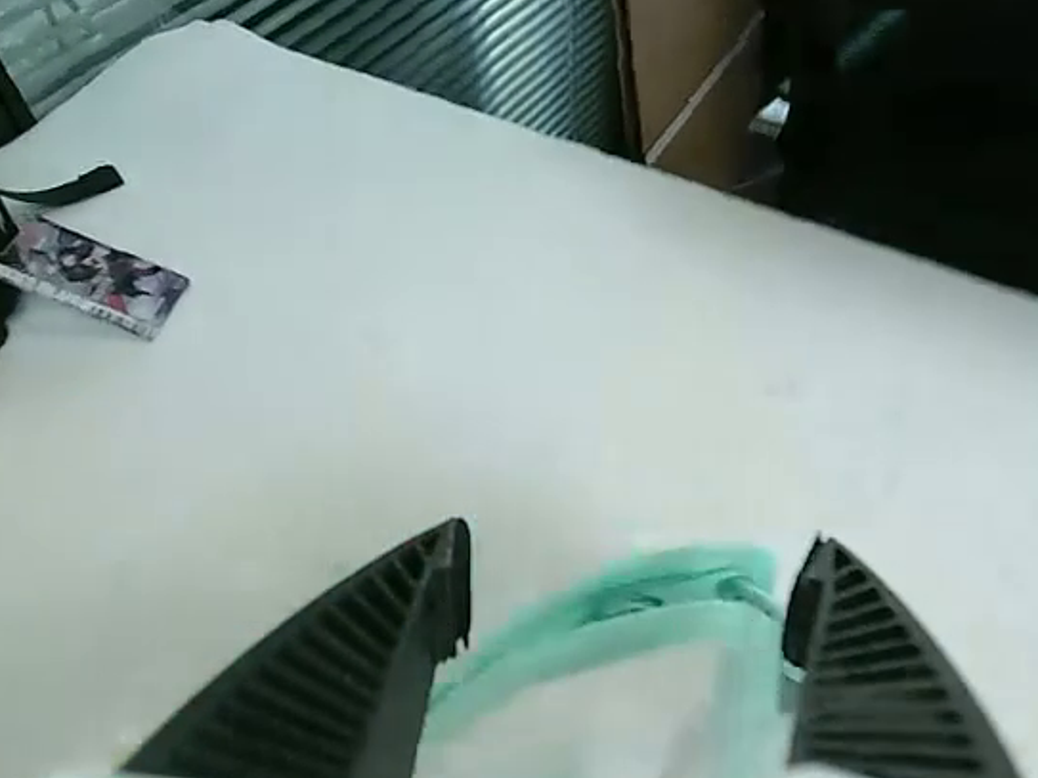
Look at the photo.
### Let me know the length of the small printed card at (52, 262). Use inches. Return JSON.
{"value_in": 3.7}

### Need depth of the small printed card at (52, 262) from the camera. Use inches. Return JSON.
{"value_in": 19.7}

